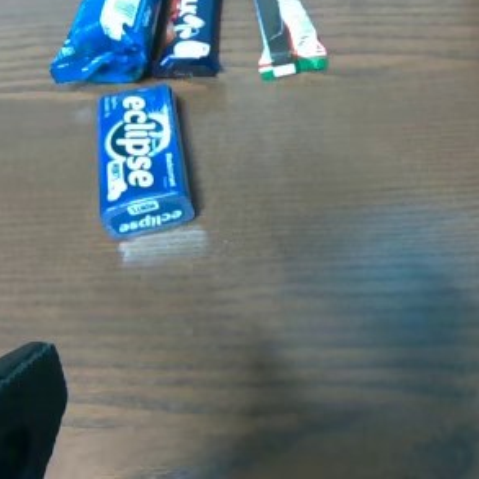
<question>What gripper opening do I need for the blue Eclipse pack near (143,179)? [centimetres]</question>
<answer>3.8 cm</answer>
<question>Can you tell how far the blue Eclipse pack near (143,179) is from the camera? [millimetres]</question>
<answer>237 mm</answer>
